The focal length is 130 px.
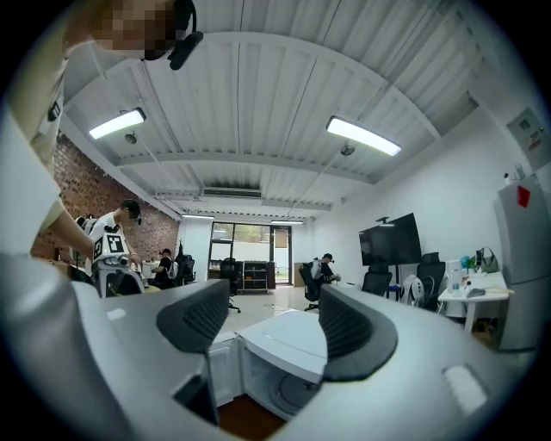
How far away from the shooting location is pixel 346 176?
8.012 ft

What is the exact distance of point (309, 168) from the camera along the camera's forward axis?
2332mm

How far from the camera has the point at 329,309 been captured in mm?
66

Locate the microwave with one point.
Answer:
[283,345]

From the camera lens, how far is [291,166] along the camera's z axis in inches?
89.70

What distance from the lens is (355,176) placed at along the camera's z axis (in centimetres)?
247.4

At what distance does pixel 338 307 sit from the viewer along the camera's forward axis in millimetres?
59

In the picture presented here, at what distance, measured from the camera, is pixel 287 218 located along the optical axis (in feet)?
14.535

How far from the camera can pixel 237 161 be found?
210.0 centimetres
